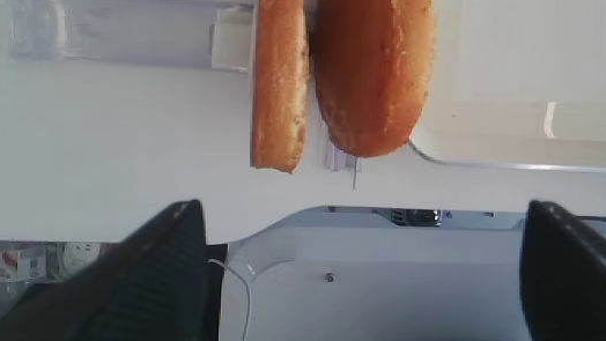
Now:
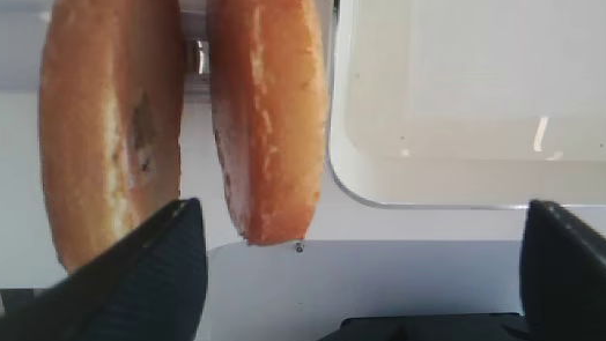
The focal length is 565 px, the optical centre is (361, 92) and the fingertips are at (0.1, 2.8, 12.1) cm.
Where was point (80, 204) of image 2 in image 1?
[280, 82]
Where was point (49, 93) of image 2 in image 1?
[266, 9]
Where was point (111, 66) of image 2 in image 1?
out of view
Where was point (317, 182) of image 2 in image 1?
[427, 82]
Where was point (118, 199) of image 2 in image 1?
[302, 83]
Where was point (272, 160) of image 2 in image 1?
[401, 61]
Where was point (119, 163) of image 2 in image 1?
[303, 59]
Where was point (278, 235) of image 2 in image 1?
[394, 129]
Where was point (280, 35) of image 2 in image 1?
out of view
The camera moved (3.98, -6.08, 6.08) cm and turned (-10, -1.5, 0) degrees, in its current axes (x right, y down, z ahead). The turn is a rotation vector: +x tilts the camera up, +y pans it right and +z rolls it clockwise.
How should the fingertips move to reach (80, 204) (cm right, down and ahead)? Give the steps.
In image 1: (280, 82)
Lens distortion: small
With the camera's turn undone = (280, 82) rotated by (10, 1.5, 0) degrees = (294, -18)
Parallax in y = -18 - 204 = -222 px
Pixels from centre = -18 - 92 = -110 px
Depth = (focal length · move down - pixels from centre · move ahead) / parallax = (565 · (-6.08) - (-110) · 6.08) / (-222) = (-3435.2 - (-668.8)) / (-222) = -2766.4 / (-222) = 12.5 cm
Right of the camera = (x - centre x) · depth / focal length = (80 - 361) · 12.5 / 565 = -6.2 cm
Down from the camera = (y - centre y) · depth / focal length = (204 - 92) · 12.5 / 565 = 2.5 cm
Offset = (right, down, depth) - fingertips = (-6.2, 2.5, 12.5) - (0.1, 2.8, 12.1) = (-6.3, -0.3, 0.4) cm
Between the fingers? no
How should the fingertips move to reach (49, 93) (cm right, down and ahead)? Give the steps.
In image 1: (266, 9)
Lens distortion: small
With the camera's turn undone = (266, 9) rotated by (10, 1.5, 0) degrees = (277, -95)
Parallax in x = 277 - 49 = 228 px
Pixels from centre = 277 - 361 = -84 px
Depth = (focal length · move right - pixels from centre · move ahead) / parallax = (565 · 3.98 - (-84) · 6.08) / 228 = (2248.7 - (-510.72)) / 228 = 2759.42 / 228 = 12.1 cm
Right of the camera = (x - centre x) · depth / focal length = (49 - 361) · 12.1 / 565 = -6.7 cm
Down from the camera = (y - centre y) · depth / focal length = (93 - 92) · 12.1 / 565 = 0.0 cm
Offset = (right, down, depth) - fingertips = (-6.7, 0.0, 12.1) - (0.1, 2.8, 12.1) = (-6.8, -2.8, 0.0) cm
Between the fingers? no
